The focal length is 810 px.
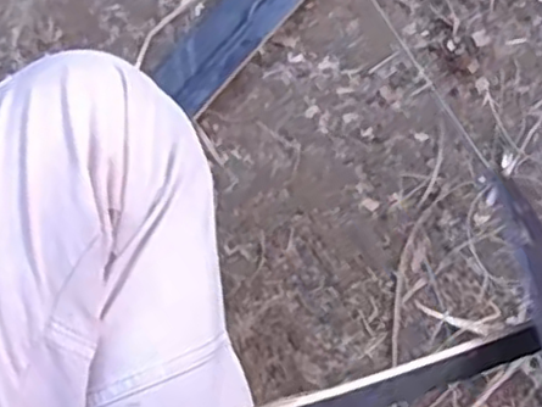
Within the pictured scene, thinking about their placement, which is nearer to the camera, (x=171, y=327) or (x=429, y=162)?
(x=171, y=327)

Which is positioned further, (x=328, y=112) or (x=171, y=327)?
(x=328, y=112)

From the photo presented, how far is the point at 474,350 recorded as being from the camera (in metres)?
0.458

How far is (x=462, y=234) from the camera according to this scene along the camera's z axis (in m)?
0.680

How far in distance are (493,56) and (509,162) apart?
105mm

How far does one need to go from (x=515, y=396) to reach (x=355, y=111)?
11.19 inches

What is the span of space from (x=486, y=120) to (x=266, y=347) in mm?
278

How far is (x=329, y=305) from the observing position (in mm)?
676

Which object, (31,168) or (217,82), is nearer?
(31,168)

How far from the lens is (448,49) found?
28.98 inches

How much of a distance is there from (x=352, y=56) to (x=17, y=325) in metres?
0.418

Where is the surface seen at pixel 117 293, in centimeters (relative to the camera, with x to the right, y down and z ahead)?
(-8.3, 5.0, 46.9)

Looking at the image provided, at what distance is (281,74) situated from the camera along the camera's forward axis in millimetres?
751

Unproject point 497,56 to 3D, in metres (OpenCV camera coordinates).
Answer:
(0.208, -0.135, 0.724)

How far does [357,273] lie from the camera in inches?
26.82

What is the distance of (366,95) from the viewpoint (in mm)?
735

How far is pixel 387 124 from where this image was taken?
72.4cm

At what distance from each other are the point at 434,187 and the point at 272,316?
0.177 metres

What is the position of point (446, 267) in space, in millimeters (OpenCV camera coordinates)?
(149, 54, 674)

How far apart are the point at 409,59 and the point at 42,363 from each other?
44.2 centimetres

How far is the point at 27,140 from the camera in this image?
1.500 ft
